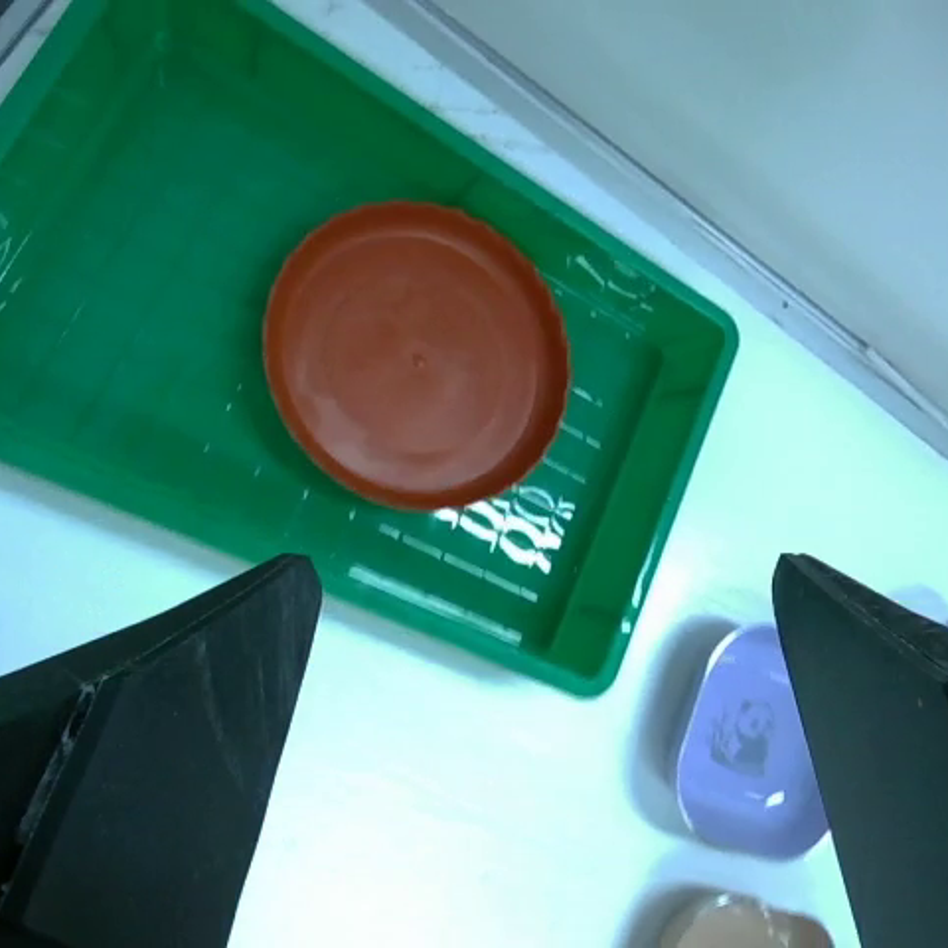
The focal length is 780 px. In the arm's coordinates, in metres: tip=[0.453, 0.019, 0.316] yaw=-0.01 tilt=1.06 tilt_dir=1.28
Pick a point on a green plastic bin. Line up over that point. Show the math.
Green plastic bin: pixel (121, 218)
Where the gripper would land: (317, 567)
Gap right in the picture ~ -0.101 m
Gap up in the picture ~ 0.175 m
Picture right, in the arm's axes = (cos(yaw), sin(yaw)) = (cos(-0.01), sin(-0.01)) = (1.000, -0.010)
Picture up, in the arm's axes = (-sin(yaw), cos(yaw)) = (0.010, 1.000)
Move = gap right * picture right + gap up * picture up = -0.101 * (1.000, -0.010) + 0.175 * (0.010, 1.000) = (-0.099, 0.176) m
New position = tip + move = (0.453, 0.019) + (-0.099, 0.176) = (0.354, 0.195) m
Length of the move = sqrt((-0.099)**2 + 0.176**2) = 0.202 m
Already lined up (within 0.02 m)? 0.202 >= 0.02, so no
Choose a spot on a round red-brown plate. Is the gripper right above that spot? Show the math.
Round red-brown plate: pixel (419, 364)
Where the gripper would land: (317, 567)
Gap right in the picture ~ 0.052 m
Gap up in the picture ~ 0.115 m
Picture right, in the arm's axes = (cos(yaw), sin(yaw)) = (cos(-0.01), sin(-0.01)) = (1.000, -0.010)
Picture up, in the arm's axes = (-sin(yaw), cos(yaw)) = (0.010, 1.000)
Move = gap right * picture right + gap up * picture up = 0.052 * (1.000, -0.010) + 0.115 * (0.010, 1.000) = (0.053, 0.114) m
New position = tip + move = (0.453, 0.019) + (0.053, 0.114) = (0.506, 0.133) m
Length of the move = sqrt(0.053**2 + 0.114**2) = 0.126 m
Lined up (within 0.02 m)? 0.126 >= 0.02, so no
